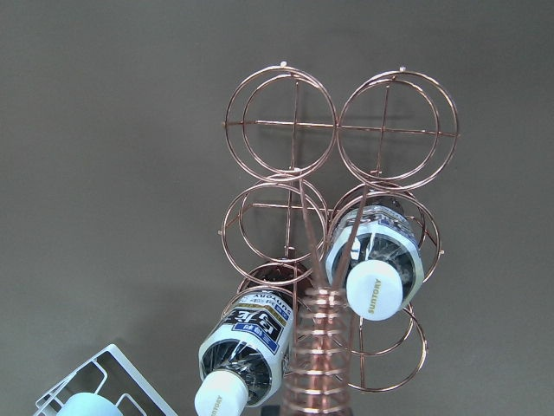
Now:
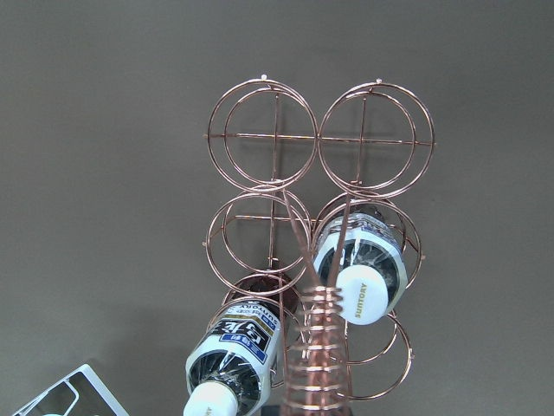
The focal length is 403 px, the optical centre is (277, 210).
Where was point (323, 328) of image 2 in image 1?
moved
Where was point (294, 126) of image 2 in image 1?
[314, 113]
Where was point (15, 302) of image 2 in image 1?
[40, 285]
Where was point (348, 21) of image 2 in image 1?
[371, 5]
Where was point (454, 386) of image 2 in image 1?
[471, 378]
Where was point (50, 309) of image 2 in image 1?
[73, 292]
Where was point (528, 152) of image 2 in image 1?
out of view
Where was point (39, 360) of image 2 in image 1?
[63, 341]
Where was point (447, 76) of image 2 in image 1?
[475, 63]
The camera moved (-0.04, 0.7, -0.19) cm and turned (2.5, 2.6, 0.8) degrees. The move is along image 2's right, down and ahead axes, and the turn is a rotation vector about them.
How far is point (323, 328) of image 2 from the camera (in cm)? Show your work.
Match in image 1: it moved, so can't triangulate
Depth by eye ≈ 24.6 cm
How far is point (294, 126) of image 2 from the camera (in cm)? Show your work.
Match in image 1: (314, 113)
Lens distortion: small
Corrected for the turn = (314, 113) rotated by (-2.5, -2.6, -0.8) degrees = (294, 131)
Shift in y = 131 − 126 = 5 px, too small to triangulate
Depth by eye ≈ 42.5 cm
